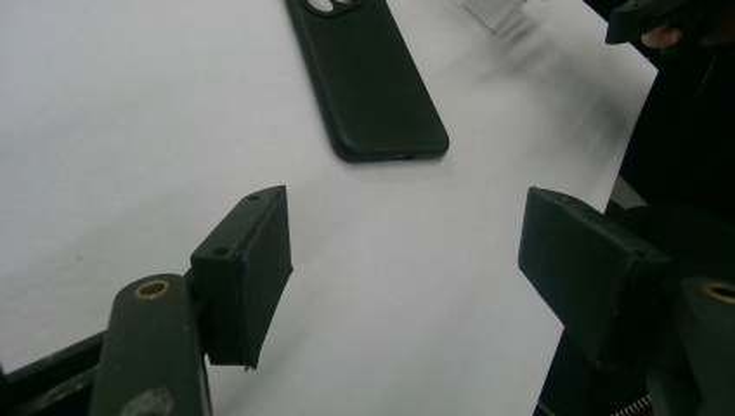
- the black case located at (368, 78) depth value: 227 mm
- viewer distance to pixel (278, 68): 215 mm
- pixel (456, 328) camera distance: 186 mm
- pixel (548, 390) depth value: 203 mm
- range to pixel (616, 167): 323 mm
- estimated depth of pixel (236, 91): 196 mm
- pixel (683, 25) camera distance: 270 mm
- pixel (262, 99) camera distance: 200 mm
